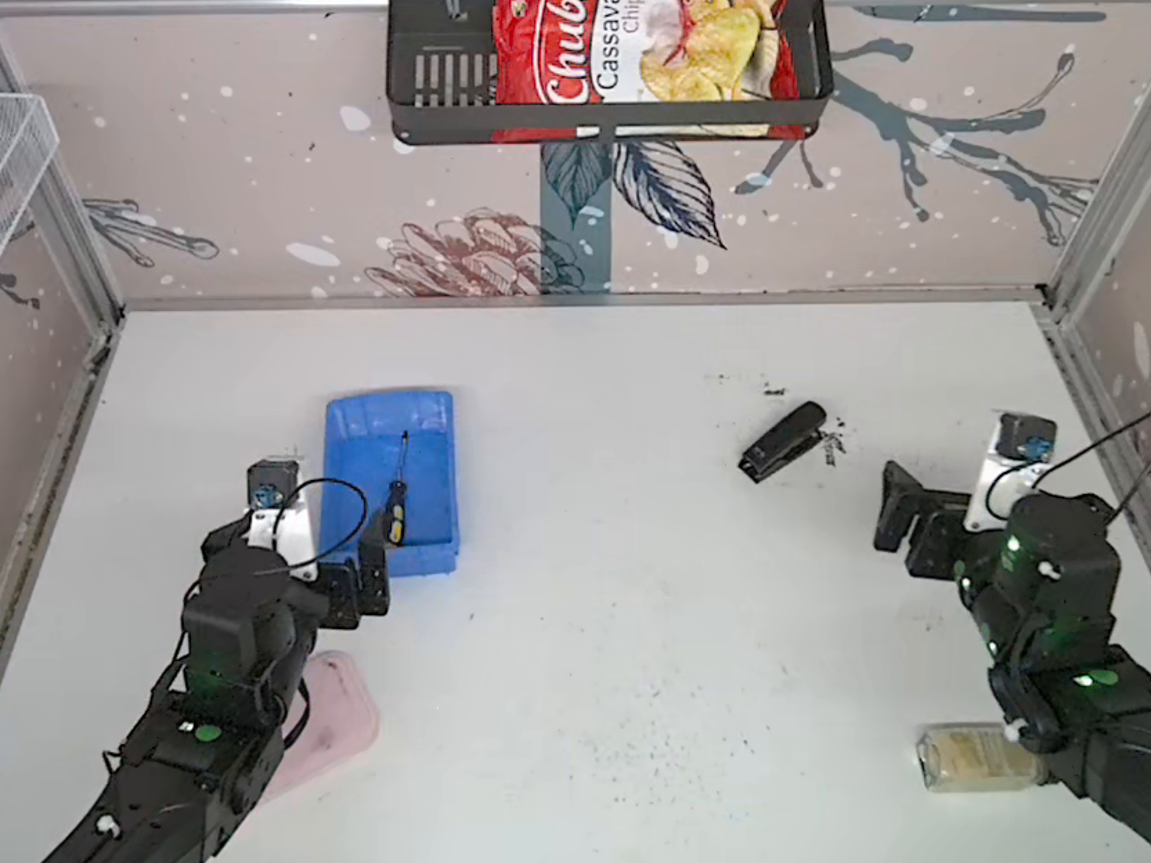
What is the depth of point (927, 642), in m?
0.947
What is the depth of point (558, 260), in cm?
123.8
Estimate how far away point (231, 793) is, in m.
0.606
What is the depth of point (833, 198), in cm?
117.7
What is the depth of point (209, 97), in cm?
106.8
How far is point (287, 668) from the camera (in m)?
0.684
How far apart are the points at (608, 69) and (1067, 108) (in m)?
0.538
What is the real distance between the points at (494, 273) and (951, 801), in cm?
75.3
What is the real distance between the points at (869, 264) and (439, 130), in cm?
60.0
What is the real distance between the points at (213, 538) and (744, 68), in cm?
60.0
